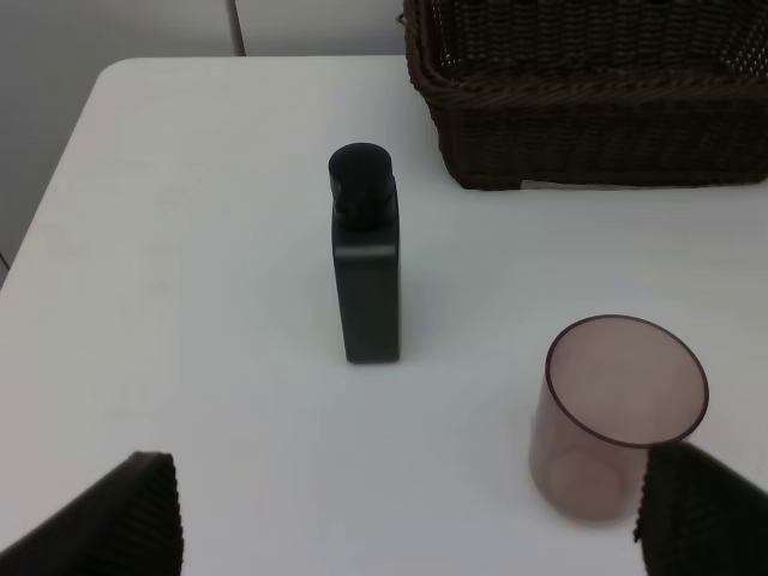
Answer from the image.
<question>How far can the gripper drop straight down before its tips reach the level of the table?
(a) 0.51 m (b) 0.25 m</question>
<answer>(b)</answer>
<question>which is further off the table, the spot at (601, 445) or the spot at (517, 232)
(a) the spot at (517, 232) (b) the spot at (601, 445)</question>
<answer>(b)</answer>
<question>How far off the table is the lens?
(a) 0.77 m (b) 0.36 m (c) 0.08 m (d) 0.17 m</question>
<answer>(b)</answer>
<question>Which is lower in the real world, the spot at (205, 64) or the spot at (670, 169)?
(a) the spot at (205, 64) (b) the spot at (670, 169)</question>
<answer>(a)</answer>
